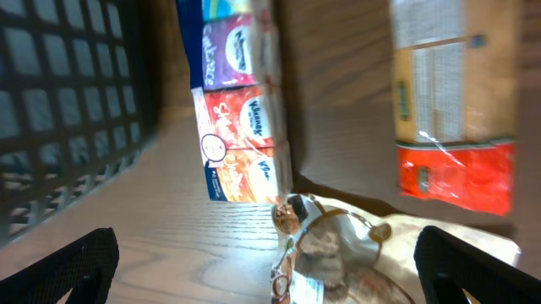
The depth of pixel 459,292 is 7.4 cm.
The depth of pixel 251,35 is 21.2 cm.
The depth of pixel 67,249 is 7.5 cm.
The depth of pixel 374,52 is 24.5 cm.
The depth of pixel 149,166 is 34.0 cm.
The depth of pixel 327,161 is 28.2 cm.
